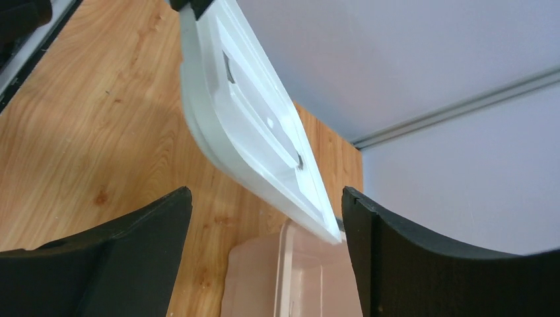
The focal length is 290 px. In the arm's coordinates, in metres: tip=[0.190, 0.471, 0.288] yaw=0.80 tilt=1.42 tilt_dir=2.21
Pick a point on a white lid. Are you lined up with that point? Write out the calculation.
White lid: pixel (245, 127)
Going straight down, the gripper lands at: (97, 249)
Offset right in the image ≈ 0.022 m
Offset up in the image ≈ 0.073 m
Image right, in the arm's axes = (cos(yaw), sin(yaw)) = (cos(0.80), sin(0.80)) = (0.697, 0.717)
Image up, in the arm's axes = (-sin(yaw), cos(yaw)) = (-0.717, 0.697)
Move = offset right · image right + offset up · image up = 0.022 · (0.697, 0.717) + 0.073 · (-0.717, 0.697) = (-0.037, 0.067) m
New position = tip + move = (0.190, 0.471) + (-0.037, 0.067) = (0.153, 0.538) m
Length of the move = √((-0.037)² + 0.067²) = 0.077 m
Lined up (within 0.02 m)? 0.077 ≥ 0.02, so no
